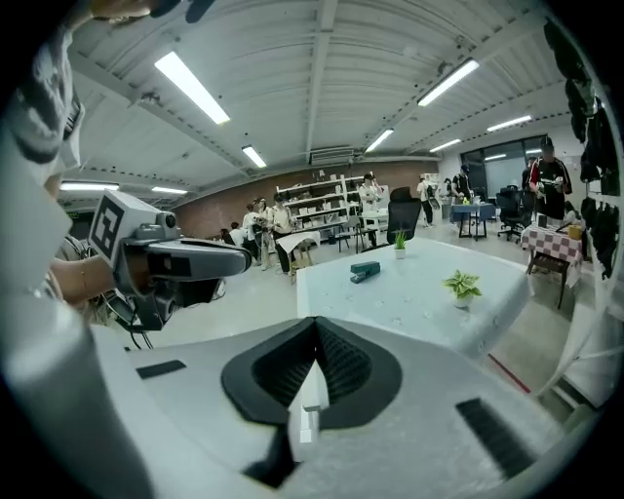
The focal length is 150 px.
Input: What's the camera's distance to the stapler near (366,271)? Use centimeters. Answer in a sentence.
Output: Seen from the camera, the stapler near (366,271) lies at a depth of 52.9 centimeters.
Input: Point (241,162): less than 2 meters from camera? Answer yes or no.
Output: no
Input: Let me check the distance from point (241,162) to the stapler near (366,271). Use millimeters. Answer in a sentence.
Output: The Euclidean distance from point (241,162) to the stapler near (366,271) measures 4717 millimeters.
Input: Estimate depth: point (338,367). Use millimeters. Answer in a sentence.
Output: Point (338,367) has a depth from the camera of 68 millimeters.
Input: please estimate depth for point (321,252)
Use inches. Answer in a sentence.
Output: In this image, the depth of point (321,252) is roughly 147.7 inches.
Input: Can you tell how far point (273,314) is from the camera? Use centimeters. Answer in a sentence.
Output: In camera coordinates, point (273,314) has a depth of 166.0 centimeters.
